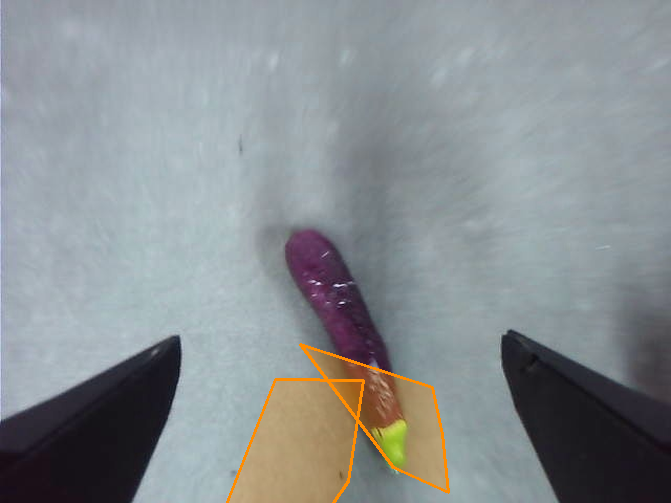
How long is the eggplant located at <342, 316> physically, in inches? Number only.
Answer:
6.4
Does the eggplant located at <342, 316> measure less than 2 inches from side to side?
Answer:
yes
